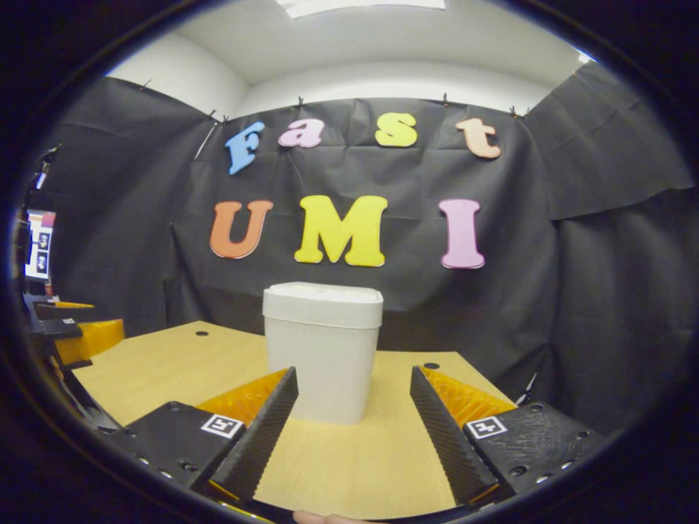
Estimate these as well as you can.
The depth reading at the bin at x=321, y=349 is 0.345 meters.
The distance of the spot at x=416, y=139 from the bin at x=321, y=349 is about 1.008 meters.
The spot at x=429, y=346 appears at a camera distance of 0.806 meters.
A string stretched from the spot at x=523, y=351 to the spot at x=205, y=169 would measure 1.844 meters.
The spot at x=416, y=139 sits 0.879 meters from the camera.
